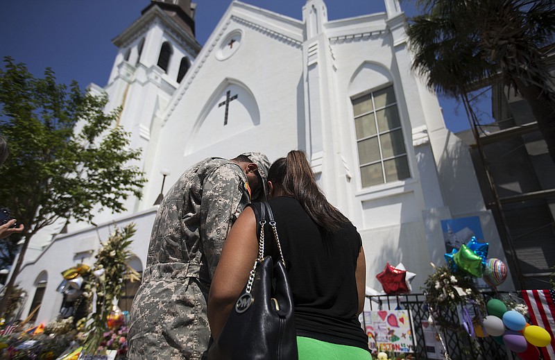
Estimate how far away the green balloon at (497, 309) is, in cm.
407.4
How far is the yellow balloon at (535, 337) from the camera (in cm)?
352.0
